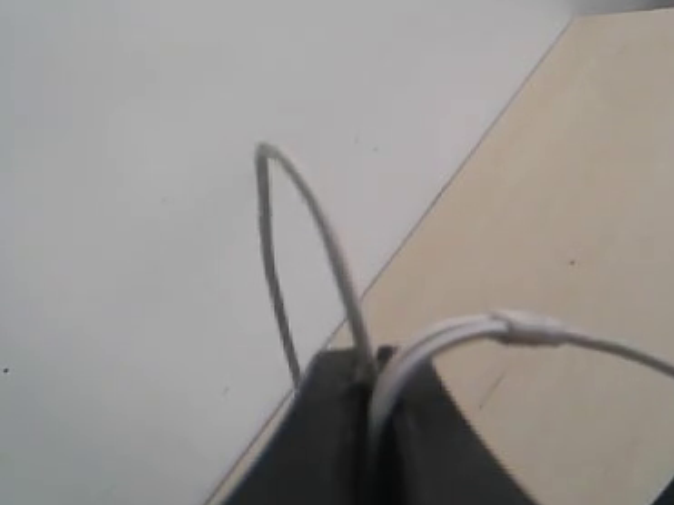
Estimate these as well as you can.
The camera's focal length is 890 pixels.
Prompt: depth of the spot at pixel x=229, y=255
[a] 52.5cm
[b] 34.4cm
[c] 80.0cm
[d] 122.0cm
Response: a

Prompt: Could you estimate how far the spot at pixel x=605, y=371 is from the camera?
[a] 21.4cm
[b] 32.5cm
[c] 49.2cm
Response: c

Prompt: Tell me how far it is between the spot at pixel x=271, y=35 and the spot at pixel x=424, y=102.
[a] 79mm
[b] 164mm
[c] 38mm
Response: b

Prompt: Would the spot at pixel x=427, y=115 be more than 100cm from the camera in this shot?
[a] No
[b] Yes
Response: a

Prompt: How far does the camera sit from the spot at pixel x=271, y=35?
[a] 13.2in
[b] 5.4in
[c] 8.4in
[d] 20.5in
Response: d

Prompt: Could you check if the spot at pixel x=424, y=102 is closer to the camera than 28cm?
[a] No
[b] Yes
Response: a

